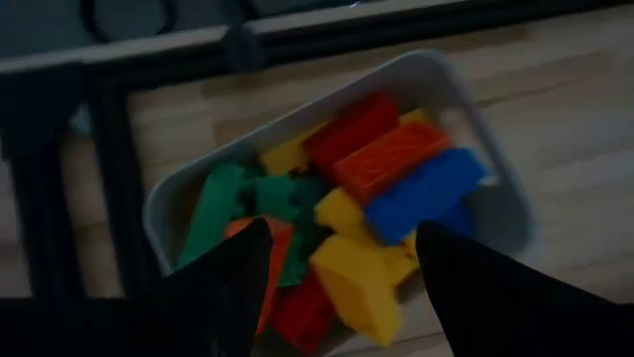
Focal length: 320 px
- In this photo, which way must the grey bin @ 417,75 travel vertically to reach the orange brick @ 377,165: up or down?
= down
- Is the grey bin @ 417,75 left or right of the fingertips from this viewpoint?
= right
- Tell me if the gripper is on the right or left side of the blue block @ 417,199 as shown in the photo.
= left
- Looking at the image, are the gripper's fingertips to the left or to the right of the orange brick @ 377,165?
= left
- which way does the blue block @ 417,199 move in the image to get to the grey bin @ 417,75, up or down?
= up
